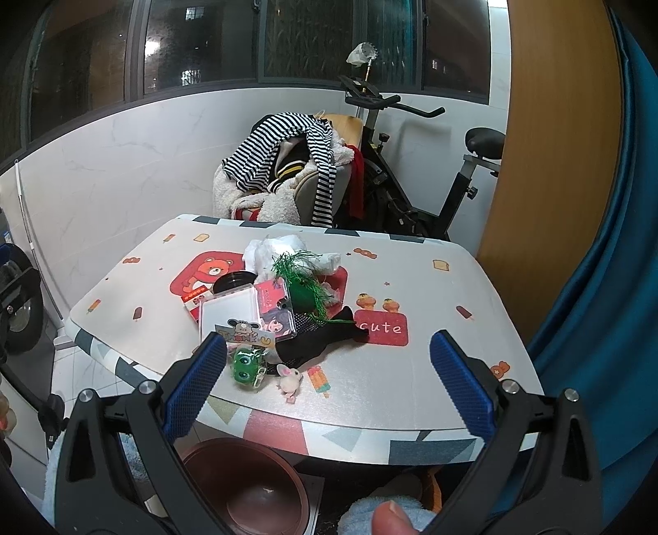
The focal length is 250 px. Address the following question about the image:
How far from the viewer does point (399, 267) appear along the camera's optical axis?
0.56 m

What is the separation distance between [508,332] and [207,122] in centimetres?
140.2

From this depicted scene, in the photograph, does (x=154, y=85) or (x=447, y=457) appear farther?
(x=154, y=85)

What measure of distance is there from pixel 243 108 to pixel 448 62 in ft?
3.81

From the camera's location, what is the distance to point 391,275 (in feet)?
1.75

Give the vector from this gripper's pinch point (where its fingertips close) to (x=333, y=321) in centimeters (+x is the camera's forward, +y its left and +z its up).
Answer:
(22.1, -0.5, -4.4)

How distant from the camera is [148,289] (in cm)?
46.4

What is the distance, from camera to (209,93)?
36.76 inches

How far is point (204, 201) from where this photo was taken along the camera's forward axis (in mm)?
1193

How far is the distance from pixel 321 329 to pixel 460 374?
289 millimetres

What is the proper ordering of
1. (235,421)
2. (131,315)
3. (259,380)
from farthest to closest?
(131,315), (259,380), (235,421)

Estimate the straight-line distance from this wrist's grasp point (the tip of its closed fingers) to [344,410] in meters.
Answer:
0.22

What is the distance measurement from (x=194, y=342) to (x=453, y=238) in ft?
4.21

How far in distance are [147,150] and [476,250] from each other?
169.8 centimetres

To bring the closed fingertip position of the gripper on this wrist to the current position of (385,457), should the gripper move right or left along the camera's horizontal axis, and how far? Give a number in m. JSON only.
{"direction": "right", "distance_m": 0.067}

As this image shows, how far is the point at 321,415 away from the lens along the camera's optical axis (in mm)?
280

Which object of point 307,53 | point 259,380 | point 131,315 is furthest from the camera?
point 307,53

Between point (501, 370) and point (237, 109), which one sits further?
point (237, 109)

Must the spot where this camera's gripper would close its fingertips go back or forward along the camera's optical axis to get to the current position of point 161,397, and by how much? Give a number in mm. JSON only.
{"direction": "back", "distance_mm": 67}

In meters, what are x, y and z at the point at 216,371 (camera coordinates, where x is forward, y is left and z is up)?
(0.098, 0.050, -0.048)

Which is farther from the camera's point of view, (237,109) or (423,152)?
(423,152)

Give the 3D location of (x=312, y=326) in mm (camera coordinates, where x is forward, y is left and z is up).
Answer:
(365, 25, -91)

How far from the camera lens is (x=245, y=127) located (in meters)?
1.14

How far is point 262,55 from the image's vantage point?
1.07m

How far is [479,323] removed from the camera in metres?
0.41

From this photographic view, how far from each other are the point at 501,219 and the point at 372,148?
827 mm

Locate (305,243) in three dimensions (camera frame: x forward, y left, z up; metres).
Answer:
(0.649, 0.060, 0.053)
